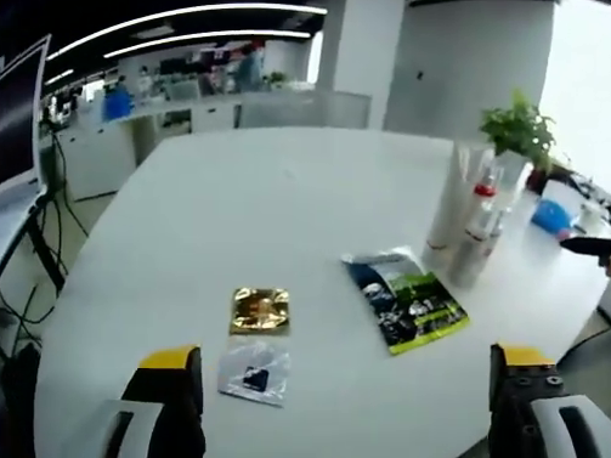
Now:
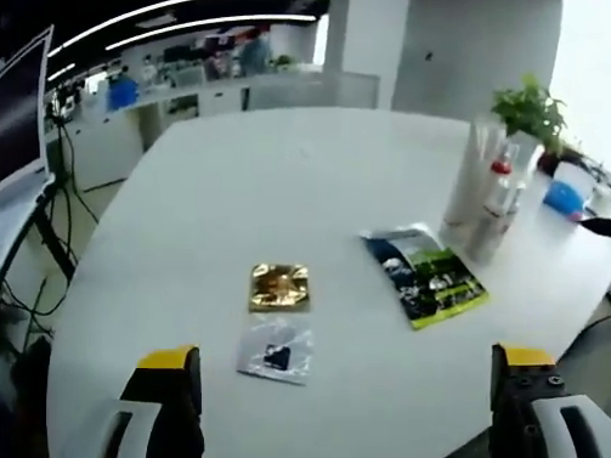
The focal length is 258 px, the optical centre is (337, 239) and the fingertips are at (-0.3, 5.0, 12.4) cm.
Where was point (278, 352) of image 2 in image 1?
[257, 374]
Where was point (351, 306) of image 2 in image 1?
[330, 331]
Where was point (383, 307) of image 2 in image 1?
[362, 333]
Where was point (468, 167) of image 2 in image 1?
[451, 188]
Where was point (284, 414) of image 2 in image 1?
[262, 435]
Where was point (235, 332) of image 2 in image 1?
[216, 352]
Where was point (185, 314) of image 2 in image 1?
[168, 332]
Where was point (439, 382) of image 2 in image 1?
[417, 406]
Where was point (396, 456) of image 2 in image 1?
out of view
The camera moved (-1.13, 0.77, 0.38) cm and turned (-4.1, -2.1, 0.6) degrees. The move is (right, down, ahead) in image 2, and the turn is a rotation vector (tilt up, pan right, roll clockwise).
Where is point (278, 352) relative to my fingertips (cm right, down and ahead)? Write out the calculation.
Match in image 1: (257, 374)
Lens distortion: too large to triangulate
Depth ≈ 21.1 cm
Right of the camera ≈ -5.2 cm
Down from the camera ≈ 10.1 cm
Offset = (right, down, depth) − fingertips = (-5.2, 10.1, 21.1) − (-0.3, 5.0, 12.4) = (-4.9, 5.1, 8.7) cm
Is that point where the fingertips would close? no
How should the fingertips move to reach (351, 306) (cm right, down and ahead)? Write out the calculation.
Match in image 1: (330, 331)
Lens distortion: small
Corrected for the turn = (330, 331) rotated by (4.1, 2.1, -0.6) degrees = (340, 311)
Parallax in x = 340 − 351 = -11 px
Pixels from centre = 340 − 337 = 3 px
Depth = (focal length × move right − pixels from centre × move ahead) / parallax = (258 × (-1.13) − 3 × 0.38) / (-11) = (-291.54 − 1.14) / (-11) = -292.68 / (-11) = 26.6 cm
Right of the camera ≈ 1.5 cm
Down from the camera ≈ 7.1 cm
Offset = (right, down, depth) − fingertips = (1.5, 7.1, 26.6) − (-0.3, 5.0, 12.4) = (1.8, 2.1, 14.2) cm
Is that point where the fingertips would close? no
